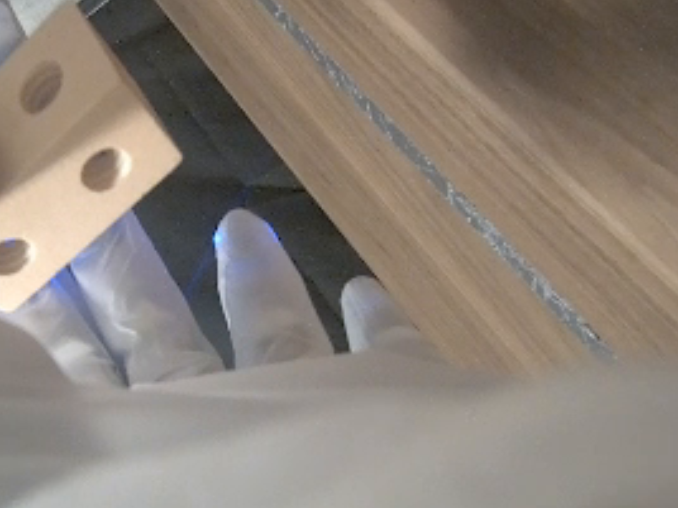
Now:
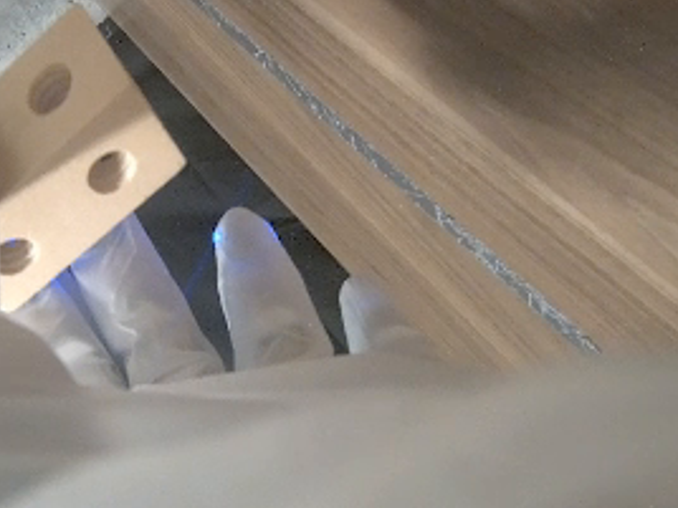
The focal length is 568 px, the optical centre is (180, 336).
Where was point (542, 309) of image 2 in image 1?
[545, 294]
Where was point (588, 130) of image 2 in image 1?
[611, 113]
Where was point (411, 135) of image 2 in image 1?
[429, 108]
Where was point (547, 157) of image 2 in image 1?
[567, 140]
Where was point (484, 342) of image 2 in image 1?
[483, 324]
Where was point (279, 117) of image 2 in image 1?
[294, 81]
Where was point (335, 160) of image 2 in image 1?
[348, 129]
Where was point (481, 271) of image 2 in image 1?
[488, 252]
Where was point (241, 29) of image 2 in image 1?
out of view
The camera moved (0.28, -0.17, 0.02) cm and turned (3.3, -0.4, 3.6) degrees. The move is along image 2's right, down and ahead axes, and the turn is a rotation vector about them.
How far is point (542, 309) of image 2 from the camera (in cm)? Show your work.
Match in image 1: (545, 294)
Lens distortion: small
With the camera's turn undone = (545, 294) rotated by (-3.3, 0.4, -3.6) degrees = (547, 304)
Disparity in x = 547 - 542 = 5 px, too small to triangulate
Estimated depth ~ 26.2 cm
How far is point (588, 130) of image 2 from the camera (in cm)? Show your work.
Match in image 1: (611, 113)
Lens distortion: small, but non-square pixels can throw off triangulation
Estimated depth ~ 16.4 cm
